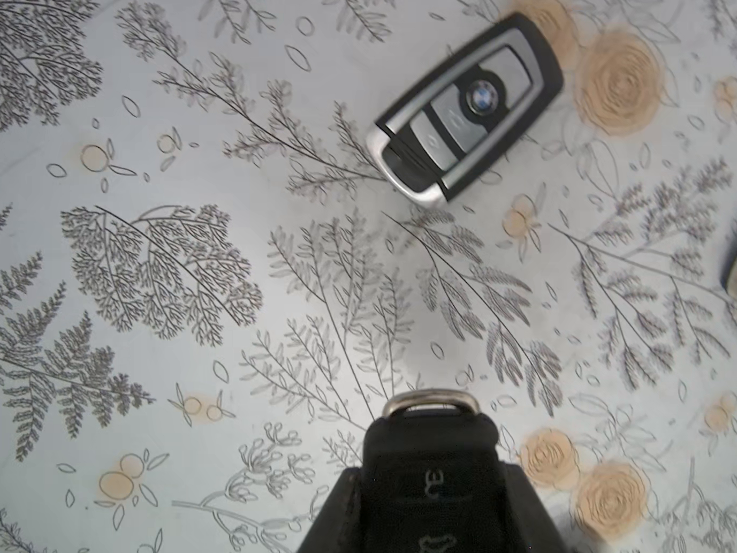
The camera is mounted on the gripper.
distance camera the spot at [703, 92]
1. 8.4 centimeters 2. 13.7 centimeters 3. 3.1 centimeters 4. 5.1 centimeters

2. 13.7 centimeters

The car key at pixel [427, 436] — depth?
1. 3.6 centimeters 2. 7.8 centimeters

2. 7.8 centimeters

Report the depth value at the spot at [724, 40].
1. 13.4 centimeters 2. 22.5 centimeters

1. 13.4 centimeters

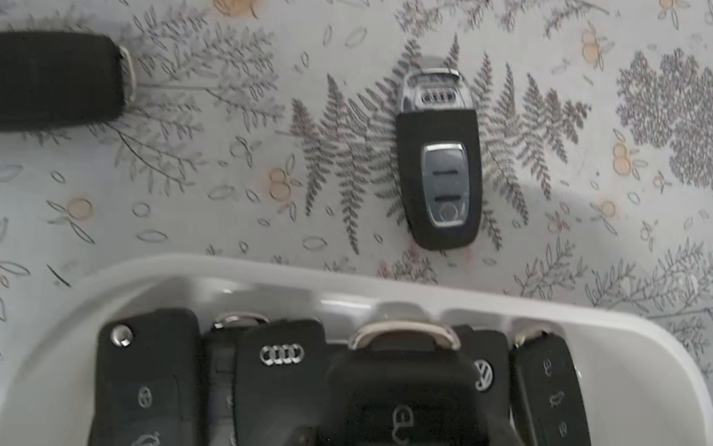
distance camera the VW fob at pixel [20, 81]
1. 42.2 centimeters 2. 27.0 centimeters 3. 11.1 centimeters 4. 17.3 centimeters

4. 17.3 centimeters

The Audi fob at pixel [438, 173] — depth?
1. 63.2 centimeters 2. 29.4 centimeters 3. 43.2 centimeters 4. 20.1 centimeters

4. 20.1 centimeters

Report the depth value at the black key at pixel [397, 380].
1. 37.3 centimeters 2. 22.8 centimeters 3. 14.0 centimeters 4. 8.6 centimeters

4. 8.6 centimeters

